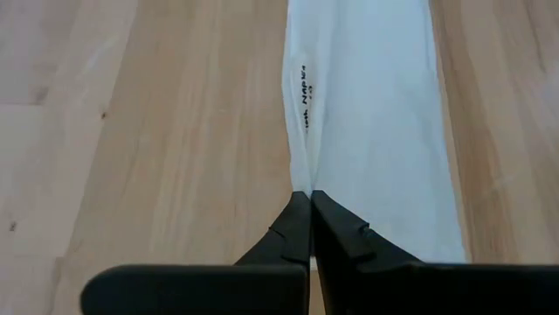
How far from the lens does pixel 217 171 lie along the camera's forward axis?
0.18 meters

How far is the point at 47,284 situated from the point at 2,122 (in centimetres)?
11.8

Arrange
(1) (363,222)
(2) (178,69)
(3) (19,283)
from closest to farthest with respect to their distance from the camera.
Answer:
(1) (363,222), (3) (19,283), (2) (178,69)

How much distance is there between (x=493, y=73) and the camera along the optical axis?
21.0cm

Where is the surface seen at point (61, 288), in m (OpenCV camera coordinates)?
(-0.125, 0.072, 0.159)

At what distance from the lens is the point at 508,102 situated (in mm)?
202

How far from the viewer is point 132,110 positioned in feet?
0.64

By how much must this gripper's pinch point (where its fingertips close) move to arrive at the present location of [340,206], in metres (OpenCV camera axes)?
(0.009, -0.004, -0.019)

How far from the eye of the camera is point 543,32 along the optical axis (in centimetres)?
22.3

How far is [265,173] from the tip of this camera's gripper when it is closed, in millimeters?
75

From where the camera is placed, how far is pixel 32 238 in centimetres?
16.8

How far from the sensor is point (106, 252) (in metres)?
0.17

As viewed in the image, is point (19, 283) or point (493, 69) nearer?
point (19, 283)

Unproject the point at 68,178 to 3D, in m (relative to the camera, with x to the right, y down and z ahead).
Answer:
(-0.137, 0.011, 0.180)

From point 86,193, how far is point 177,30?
0.449 ft

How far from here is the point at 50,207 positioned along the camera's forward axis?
17.4 centimetres

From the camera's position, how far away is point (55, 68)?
0.21 meters

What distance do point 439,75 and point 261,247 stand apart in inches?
8.10

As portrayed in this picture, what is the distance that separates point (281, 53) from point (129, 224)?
15.7 cm

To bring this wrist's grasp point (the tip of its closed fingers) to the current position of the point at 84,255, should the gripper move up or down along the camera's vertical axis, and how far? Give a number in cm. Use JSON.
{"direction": "down", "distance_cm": 3.6}

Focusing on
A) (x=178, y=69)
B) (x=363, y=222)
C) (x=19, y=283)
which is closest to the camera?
(x=363, y=222)

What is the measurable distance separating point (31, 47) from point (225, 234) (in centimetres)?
20.8

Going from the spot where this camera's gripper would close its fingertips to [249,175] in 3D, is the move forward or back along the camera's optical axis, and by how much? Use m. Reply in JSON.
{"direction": "forward", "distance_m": 0.071}

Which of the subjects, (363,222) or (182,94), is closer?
(363,222)

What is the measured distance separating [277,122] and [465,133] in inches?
5.13

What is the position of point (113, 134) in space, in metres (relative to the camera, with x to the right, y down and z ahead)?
(-0.114, -0.018, 0.190)
